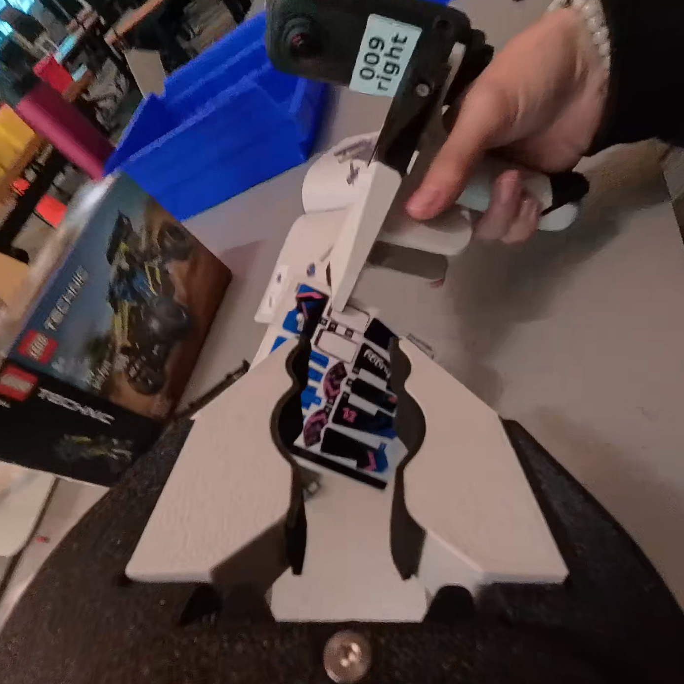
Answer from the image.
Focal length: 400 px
* **the point at (447, 566)–the sticker sheet at pixel (349, 402) distance (meters):** 0.112
* **the sticker sheet at pixel (349, 402) depth value (meters):** 0.173
* **closest between the point at (80, 398) and the point at (666, 69):** point at (666, 69)
* **distance camera to the point at (447, 566) (meters):** 0.063
* **the point at (11, 481) camera depth (meters):** 0.471
* **the point at (239, 75) depth from viewpoint (meters):** 0.643
